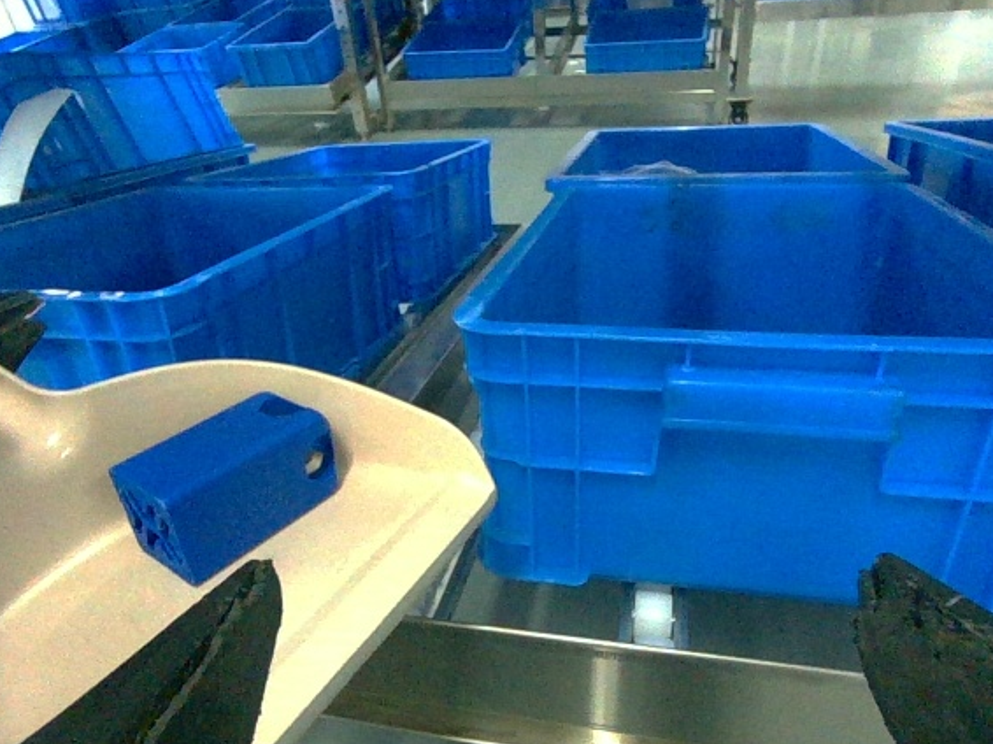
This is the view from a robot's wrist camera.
Input: remaining TCP advance to the blue crate at x=753, y=386 in centimetres?
Output: Approximately 21.0 centimetres.
Input: Lateral shift needed to align the end effector with the blue crate at x=753, y=386 in centimetres?
Output: 10.6 centimetres to the right.
